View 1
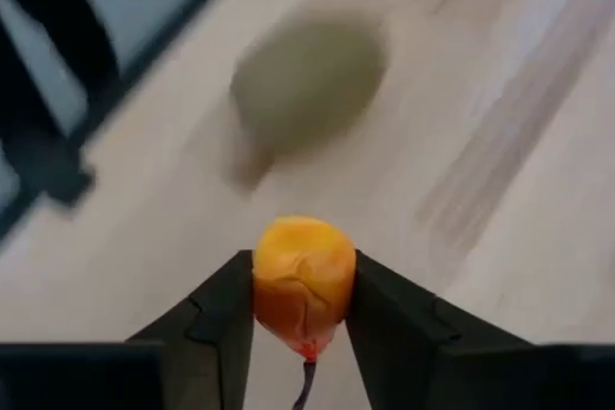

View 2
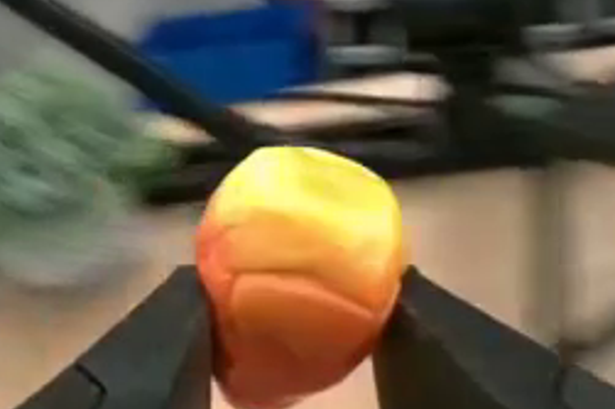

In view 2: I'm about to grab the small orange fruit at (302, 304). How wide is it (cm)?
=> approx. 2.5 centimeters
